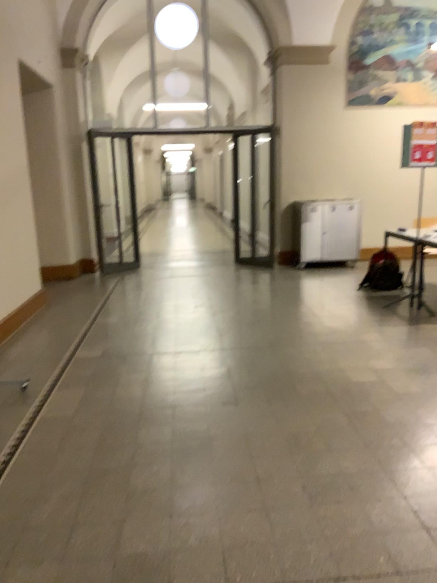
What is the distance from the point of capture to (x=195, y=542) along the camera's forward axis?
1.88 metres

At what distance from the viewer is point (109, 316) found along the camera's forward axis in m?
4.98

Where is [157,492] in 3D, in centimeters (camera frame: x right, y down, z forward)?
(-27, 93, 219)

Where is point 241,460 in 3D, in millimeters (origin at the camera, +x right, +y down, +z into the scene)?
(118, 870, 2426)

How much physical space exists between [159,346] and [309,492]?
220cm

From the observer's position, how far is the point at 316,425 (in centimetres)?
274

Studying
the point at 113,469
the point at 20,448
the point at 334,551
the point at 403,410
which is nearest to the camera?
the point at 334,551

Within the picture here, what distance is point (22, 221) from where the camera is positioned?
4.76 metres

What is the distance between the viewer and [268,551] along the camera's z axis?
1827mm

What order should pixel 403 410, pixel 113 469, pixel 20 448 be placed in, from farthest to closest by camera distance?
pixel 403 410 > pixel 20 448 > pixel 113 469

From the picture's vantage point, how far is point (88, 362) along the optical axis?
3809 mm

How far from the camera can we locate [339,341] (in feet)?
13.4

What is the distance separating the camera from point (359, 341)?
407cm

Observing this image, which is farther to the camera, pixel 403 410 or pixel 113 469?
pixel 403 410

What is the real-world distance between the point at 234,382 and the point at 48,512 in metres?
1.55

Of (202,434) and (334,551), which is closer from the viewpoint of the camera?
(334,551)

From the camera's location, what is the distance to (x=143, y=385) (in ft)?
11.0

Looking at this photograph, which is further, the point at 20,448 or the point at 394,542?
the point at 20,448

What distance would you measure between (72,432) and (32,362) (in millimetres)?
1305

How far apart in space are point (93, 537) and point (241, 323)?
291cm

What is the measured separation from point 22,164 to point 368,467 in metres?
4.15

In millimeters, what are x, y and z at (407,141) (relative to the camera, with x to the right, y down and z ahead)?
(1832, -1388, 4707)

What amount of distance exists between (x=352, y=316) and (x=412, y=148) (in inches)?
68.0
